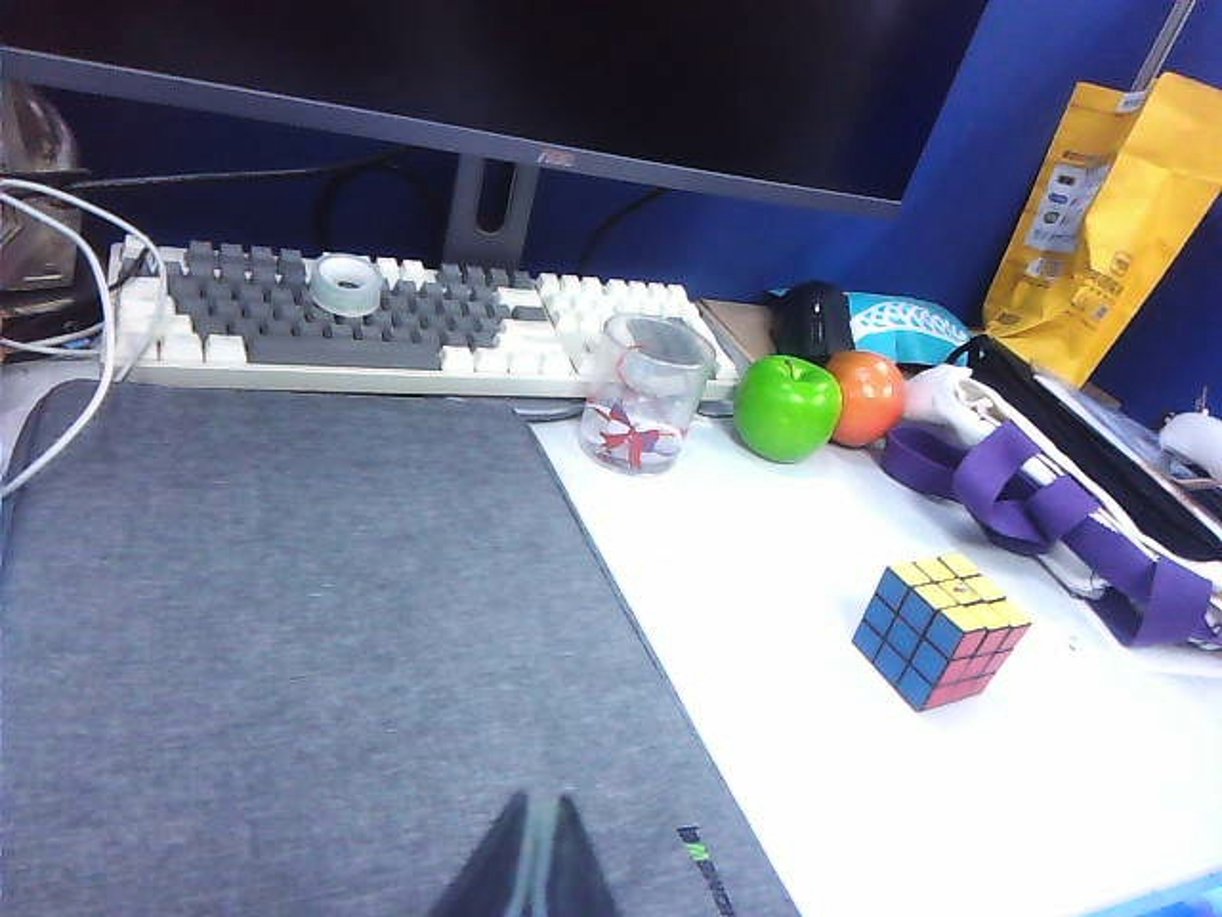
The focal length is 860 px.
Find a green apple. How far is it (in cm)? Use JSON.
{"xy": [787, 402], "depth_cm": 63.0}
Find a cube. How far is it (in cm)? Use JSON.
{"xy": [940, 629], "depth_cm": 45.3}
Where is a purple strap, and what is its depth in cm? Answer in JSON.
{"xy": [1156, 602], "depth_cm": 54.9}
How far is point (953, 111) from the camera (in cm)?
82.4
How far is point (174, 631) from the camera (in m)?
0.36
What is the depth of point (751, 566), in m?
0.54
